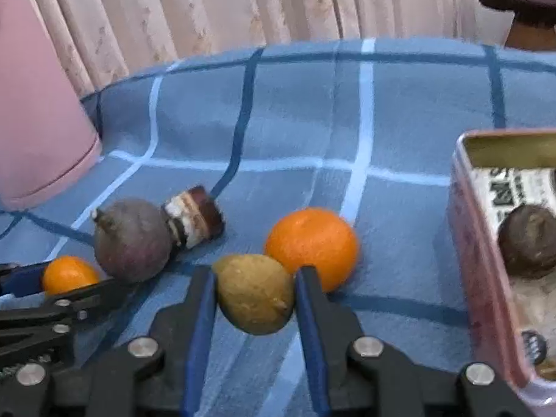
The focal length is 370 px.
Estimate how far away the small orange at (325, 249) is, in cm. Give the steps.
True size ≈ 4.5 cm
Edge pixels: (276, 223), (355, 265)
Size in the image = √((355 - 276)² + (265 - 223)²) = 89 px
Depth = focal length · true size / size in the image = 370 · 4.5 / 89 = 18.7 cm
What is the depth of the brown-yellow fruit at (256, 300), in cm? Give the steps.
True size ≈ 2.7 cm
Edge pixels: (249, 254), (262, 334)
Size in the image = √((262 - 249)² + (334 - 254)²) = 81 px
Depth = focal length · true size / size in the image = 370 · 2.7 / 81 = 12.3 cm
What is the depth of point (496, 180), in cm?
19.7
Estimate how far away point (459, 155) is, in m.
0.177
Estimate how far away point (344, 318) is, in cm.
9.1
